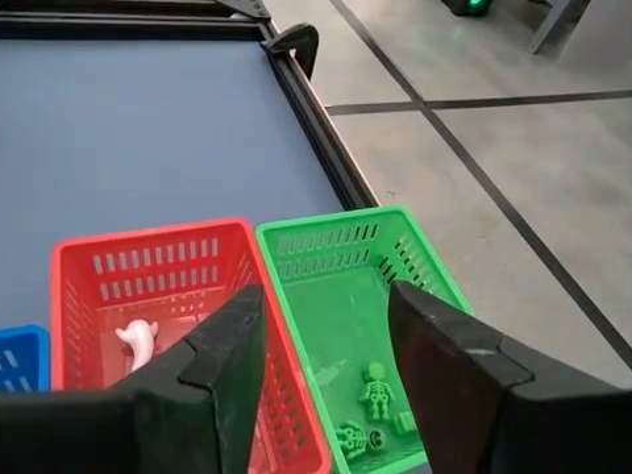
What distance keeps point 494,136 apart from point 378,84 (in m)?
0.612

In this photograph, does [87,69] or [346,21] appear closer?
[87,69]

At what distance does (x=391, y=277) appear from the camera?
12.68 inches

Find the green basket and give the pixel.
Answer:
(328, 250)

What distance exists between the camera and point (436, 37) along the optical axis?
2.715 m

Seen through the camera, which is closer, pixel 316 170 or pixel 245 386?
pixel 245 386

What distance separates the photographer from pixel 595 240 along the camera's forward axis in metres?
1.768

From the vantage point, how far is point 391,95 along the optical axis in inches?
85.00

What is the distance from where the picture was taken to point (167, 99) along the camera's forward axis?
1.384 ft

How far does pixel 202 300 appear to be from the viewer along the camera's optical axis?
0.940 ft

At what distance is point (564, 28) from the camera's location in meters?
2.918

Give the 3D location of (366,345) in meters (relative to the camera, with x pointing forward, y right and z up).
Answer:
(0.294, 0.034, -0.074)

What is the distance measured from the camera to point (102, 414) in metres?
0.034

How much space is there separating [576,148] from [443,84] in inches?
28.41

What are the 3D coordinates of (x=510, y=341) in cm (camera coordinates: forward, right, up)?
(7.5, 3.3, -1.8)

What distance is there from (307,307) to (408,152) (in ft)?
5.493

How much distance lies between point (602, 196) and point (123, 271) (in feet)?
7.262

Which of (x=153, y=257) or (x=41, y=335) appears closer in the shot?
(x=41, y=335)
